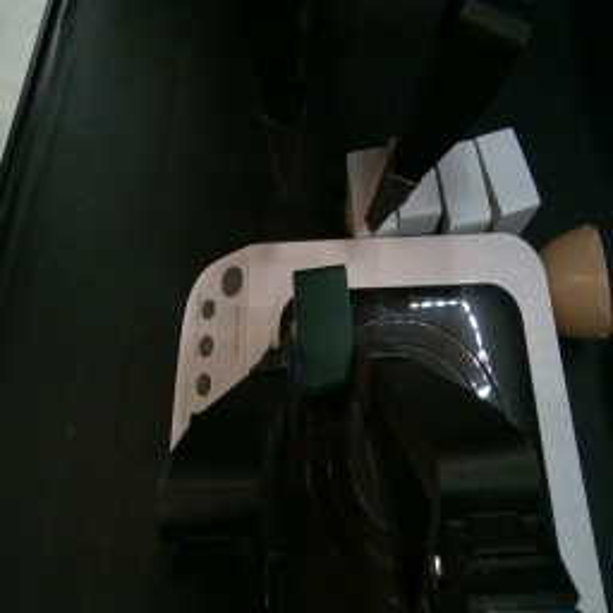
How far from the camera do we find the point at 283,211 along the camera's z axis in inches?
7.81

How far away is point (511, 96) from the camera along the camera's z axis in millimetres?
211

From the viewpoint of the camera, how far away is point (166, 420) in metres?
0.176

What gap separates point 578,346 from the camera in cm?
17.5
